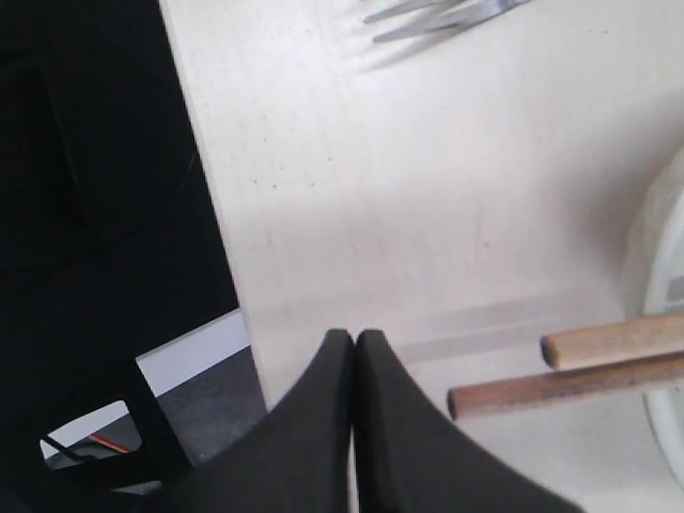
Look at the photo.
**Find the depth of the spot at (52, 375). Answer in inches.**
12.5 in.

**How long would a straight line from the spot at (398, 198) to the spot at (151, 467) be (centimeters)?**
23.1 cm.

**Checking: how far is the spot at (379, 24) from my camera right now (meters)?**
0.146 m.

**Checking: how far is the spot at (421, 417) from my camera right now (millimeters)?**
80 mm.

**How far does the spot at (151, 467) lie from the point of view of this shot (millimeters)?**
293 mm.

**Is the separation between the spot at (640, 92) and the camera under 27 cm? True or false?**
True.

